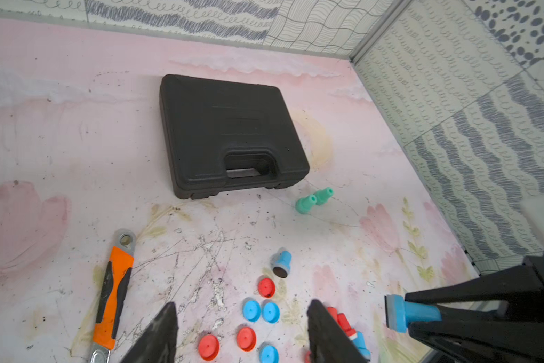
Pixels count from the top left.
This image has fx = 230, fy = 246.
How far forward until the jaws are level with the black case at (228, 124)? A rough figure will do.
Along the tool axis, the black case sits beyond the tool tip by 311 millimeters.
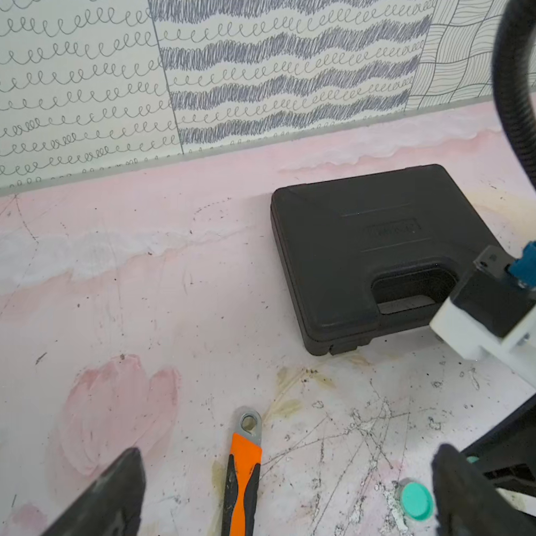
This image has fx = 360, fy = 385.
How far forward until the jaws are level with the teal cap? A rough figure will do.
Along the tool axis, the teal cap sits beyond the tool tip by 127 millimeters.
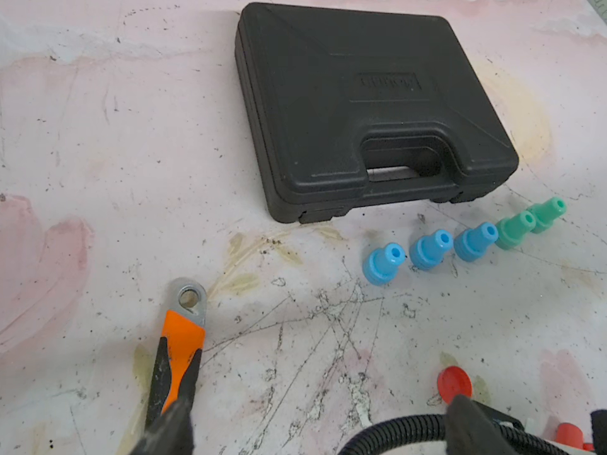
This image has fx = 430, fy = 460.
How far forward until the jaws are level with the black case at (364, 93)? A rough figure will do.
Along the tool axis, the black case sits beyond the tool tip by 296 millimeters.
